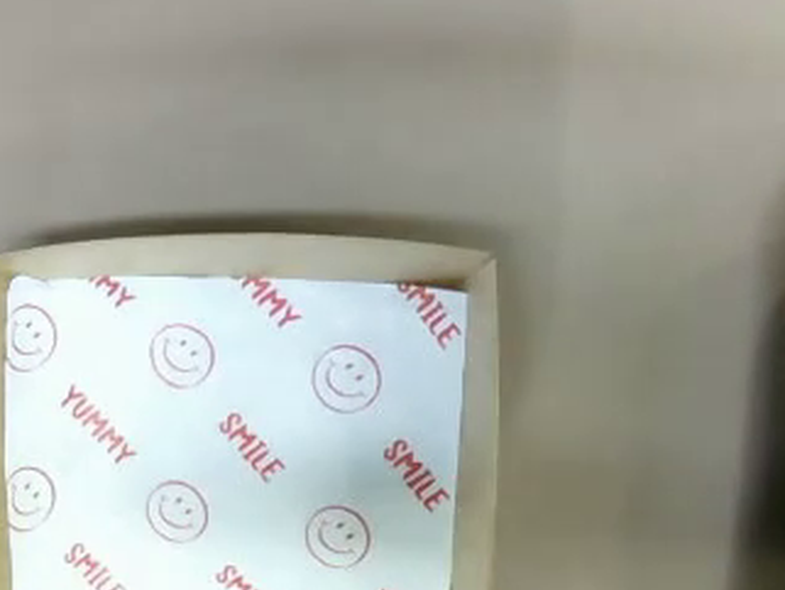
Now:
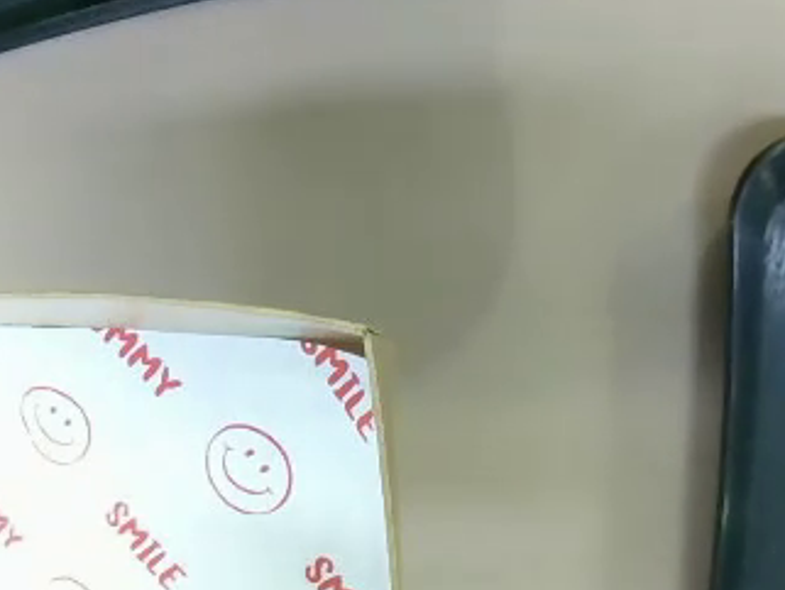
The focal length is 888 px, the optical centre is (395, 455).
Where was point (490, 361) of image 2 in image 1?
[468, 450]
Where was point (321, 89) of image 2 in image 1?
[257, 51]
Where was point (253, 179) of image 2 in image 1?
[151, 173]
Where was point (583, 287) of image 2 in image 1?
[606, 352]
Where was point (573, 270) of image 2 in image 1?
[595, 326]
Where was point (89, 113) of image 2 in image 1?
out of view
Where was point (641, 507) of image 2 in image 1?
out of view
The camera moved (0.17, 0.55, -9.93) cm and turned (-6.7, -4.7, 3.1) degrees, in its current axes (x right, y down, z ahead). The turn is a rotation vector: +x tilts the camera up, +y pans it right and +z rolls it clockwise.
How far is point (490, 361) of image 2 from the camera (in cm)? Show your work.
In image 1: (468, 450)
Lens distortion: small
Without the rotation = (468, 450) rotated by (6.7, 4.7, -3.1) degrees = (540, 339)
Parallax in x = 540 - 490 = 50 px
Pixels from centre = 540 - 395 = 145 px
Depth = (focal length · move right - pixels from centre · move ahead) / parallax = (888 · 0.17 - 145 · (-9.93)) / 50 = (150.96 - (-1439.85)) / 50 = 1590.81 / 50 = 31.8 cm
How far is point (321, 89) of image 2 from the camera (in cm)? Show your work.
In image 1: (257, 51)
Lens distortion: too large to triangulate
Estimated depth ≈ 29.5 cm
